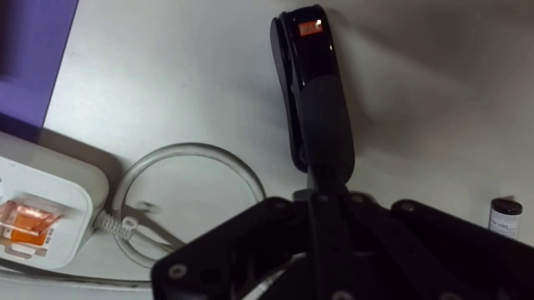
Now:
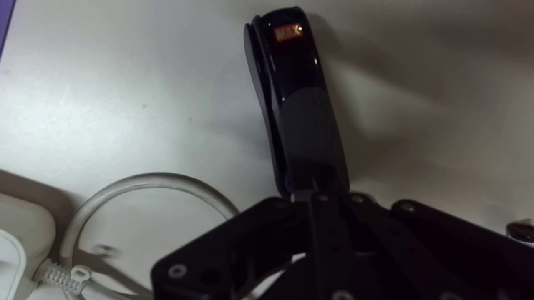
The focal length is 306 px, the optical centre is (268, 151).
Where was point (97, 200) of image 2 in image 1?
[142, 164]
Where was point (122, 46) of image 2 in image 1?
[166, 33]
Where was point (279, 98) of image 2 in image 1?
[300, 81]
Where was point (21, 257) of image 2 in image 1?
[89, 206]
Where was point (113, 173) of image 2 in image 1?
[155, 141]
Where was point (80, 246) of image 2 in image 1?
[126, 202]
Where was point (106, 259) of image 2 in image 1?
[147, 214]
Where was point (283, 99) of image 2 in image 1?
[304, 83]
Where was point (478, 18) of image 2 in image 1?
[477, 13]
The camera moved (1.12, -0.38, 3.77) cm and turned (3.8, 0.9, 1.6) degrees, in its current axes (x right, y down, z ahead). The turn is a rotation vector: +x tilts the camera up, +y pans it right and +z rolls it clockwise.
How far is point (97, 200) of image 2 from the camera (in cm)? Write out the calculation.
Same point in image 1: (142, 164)
Lens distortion: small
Without the rotation = (142, 164) rotated by (-3.8, -0.9, -1.6) degrees = (136, 188)
Disparity in x = 136 - 97 = 39 px
Pixels from centre = 136 - 268 = -132 px
Depth = (focal length * move right - pixels from centre * move ahead) / disparity = (306 * 1.12 - (-132) * 3.77) / 39 = (342.72 - (-497.64)) / 39 = 840.36 / 39 = 21.5 cm
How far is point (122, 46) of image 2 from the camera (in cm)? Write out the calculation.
Same point in image 1: (166, 33)
Lens distortion: small
Without the rotation = (166, 33) rotated by (-3.8, -0.9, -1.6) degrees = (160, 58)
Disparity in x = 160 - 122 = 38 px
Pixels from centre = 160 - 268 = -108 px
Depth = (focal length * move right - pixels from centre * move ahead) / disparity = (306 * 1.12 - (-108) * 3.77) / 38 = (342.72 - (-407.16)) / 38 = 749.88 / 38 = 19.7 cm
